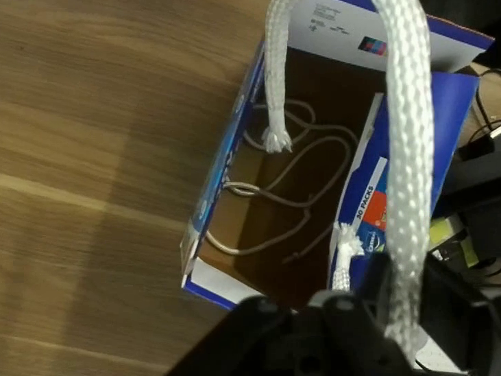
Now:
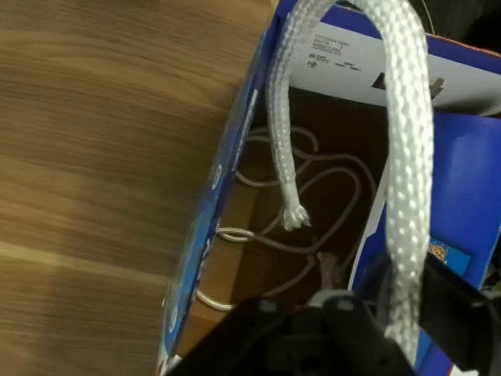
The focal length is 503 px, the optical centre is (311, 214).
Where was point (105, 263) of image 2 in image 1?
[134, 208]
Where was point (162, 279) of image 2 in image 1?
[181, 225]
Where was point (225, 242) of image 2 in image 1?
[234, 195]
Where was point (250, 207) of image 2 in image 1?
[257, 167]
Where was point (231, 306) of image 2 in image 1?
[238, 251]
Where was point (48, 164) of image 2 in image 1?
[91, 122]
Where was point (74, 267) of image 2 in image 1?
[108, 211]
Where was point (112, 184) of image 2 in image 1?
[142, 142]
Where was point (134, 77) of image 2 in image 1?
[165, 54]
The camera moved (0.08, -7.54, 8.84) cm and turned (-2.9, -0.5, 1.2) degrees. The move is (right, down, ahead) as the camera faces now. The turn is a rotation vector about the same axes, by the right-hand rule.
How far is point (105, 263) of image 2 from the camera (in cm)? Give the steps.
In image 1: (134, 208)
Lens distortion: small
Corrected for the turn = (134, 208) rotated by (2.9, 0.5, -1.2) degrees = (138, 186)
Disparity in y = 186 - 263 = -77 px
Pixels from centre = 186 - 214 = -28 px
Depth = (focal length · move down - pixels from centre · move ahead) / disparity = (503 · (-7.54) - (-28) · 8.84) / (-77) = (-3792.62 - (-247.52)) / (-77) = -3545.1 / (-77) = 46.0 cm
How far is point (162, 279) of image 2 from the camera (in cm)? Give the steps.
In image 1: (181, 225)
Lens distortion: small
Corrected for the turn = (181, 225) rotated by (2.9, 0.5, -1.2) degrees = (186, 202)
Disparity in y = 202 - 279 = -77 px
Pixels from centre = 202 - 214 = -12 px
Depth = (focal length · move down - pixels from centre · move ahead) / disparity = (503 · (-7.54) - (-12) · 8.84) / (-77) = (-3792.62 - (-106.08)) / (-77) = -3686.54 / (-77) = 47.9 cm
